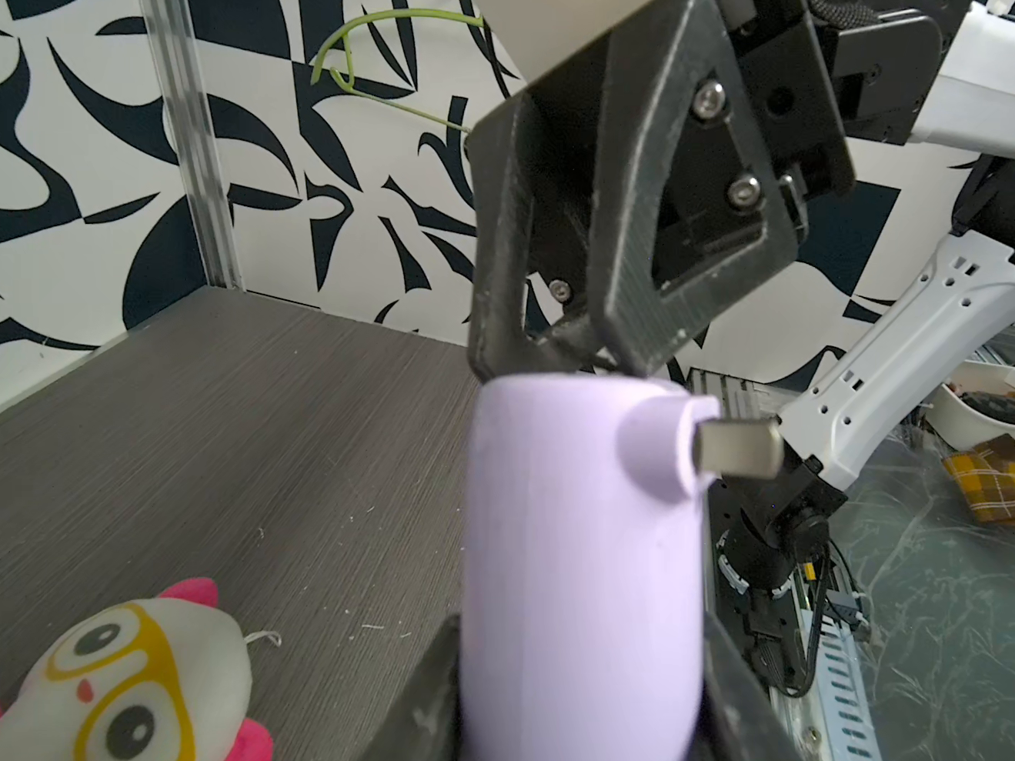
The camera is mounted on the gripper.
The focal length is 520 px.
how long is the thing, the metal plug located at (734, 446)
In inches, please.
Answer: That's around 0.4 inches.
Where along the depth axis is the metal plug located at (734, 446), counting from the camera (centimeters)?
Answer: It's about 6.6 centimeters away.
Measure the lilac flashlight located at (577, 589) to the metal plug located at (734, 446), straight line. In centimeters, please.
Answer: Best guess: 2.6 centimeters.
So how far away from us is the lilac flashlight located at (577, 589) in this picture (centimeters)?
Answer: Around 6.7 centimeters.
